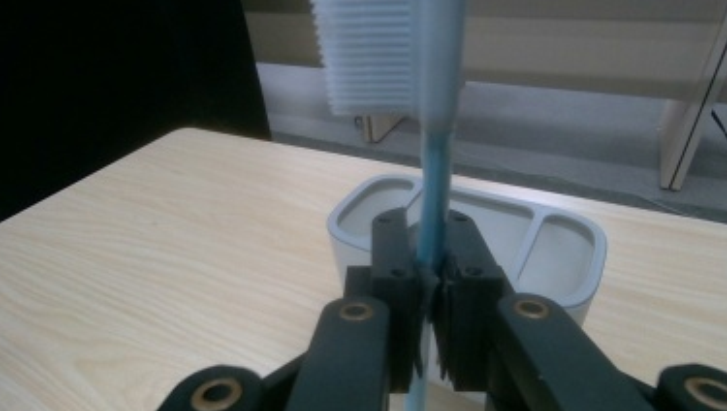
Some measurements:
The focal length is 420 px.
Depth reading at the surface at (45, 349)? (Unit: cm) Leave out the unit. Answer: 34.5
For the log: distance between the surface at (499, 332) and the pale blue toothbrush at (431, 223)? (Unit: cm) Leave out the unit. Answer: 2.5
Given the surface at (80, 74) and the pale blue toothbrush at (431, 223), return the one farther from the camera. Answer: surface at (80, 74)
